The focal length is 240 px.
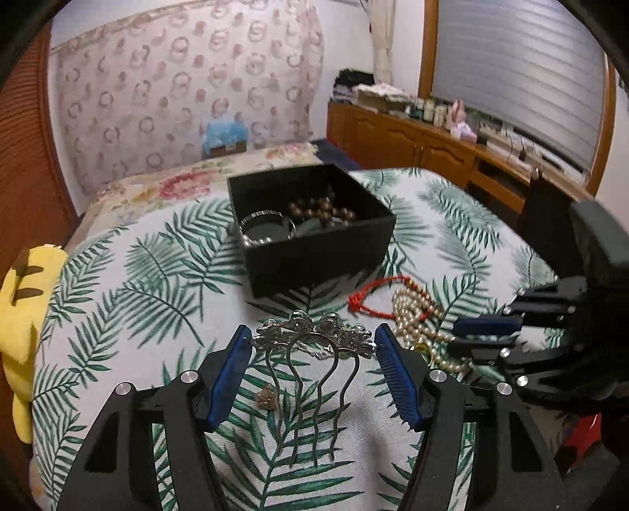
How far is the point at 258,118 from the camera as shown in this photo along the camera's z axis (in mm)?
1744

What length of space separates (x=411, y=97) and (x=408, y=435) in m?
2.02

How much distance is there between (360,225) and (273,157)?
3.939 ft

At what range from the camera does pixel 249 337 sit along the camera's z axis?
11.0cm

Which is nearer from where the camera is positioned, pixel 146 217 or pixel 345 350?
pixel 345 350

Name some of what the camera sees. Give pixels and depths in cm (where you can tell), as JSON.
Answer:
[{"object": "silver hair comb", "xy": [315, 346]}, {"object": "leaf-print cloth", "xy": [149, 283], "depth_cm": 20.0}, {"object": "black jewelry box", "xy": [315, 232]}]

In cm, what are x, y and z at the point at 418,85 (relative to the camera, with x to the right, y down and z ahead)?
(84.7, -146.9, 140.8)

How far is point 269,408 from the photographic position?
134mm

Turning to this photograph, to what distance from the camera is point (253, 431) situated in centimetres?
12.2

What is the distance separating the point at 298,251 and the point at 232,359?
0.10 meters

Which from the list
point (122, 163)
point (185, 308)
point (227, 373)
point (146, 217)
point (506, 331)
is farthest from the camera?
point (122, 163)

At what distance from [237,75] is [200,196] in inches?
53.54

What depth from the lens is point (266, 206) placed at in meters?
0.27

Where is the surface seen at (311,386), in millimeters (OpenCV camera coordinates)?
(-1, 79, 147)

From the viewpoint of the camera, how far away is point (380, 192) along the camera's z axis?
0.34 meters

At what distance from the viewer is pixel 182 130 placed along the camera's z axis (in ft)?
4.96

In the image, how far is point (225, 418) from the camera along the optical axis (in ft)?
0.23

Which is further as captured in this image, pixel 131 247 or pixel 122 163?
pixel 122 163
